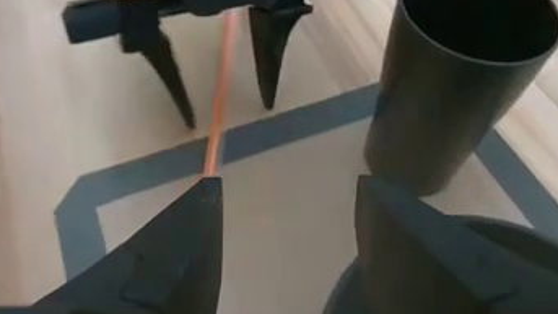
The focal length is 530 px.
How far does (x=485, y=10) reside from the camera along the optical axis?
285 millimetres

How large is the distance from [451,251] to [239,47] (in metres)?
0.350

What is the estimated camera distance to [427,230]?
81mm

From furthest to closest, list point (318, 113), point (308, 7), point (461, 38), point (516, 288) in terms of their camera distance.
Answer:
point (318, 113) → point (308, 7) → point (461, 38) → point (516, 288)

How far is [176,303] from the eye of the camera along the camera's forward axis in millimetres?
62

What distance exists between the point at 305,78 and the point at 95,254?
191 millimetres

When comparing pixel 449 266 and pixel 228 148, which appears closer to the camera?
pixel 449 266

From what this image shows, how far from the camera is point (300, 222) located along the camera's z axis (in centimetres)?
32.9

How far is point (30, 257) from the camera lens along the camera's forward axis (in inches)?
11.91

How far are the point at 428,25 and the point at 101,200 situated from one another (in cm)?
22.0

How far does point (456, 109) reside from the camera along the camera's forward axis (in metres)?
0.260

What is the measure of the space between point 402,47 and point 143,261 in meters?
0.212

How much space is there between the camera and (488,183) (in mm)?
355

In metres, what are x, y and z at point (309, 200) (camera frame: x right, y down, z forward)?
(0.019, 0.027, 0.337)

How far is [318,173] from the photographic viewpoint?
34.8 cm

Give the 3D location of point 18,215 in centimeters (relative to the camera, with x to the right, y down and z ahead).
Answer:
(-15.9, 3.6, 31.6)

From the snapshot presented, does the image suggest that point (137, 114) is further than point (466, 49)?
Yes

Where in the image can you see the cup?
(462, 70)
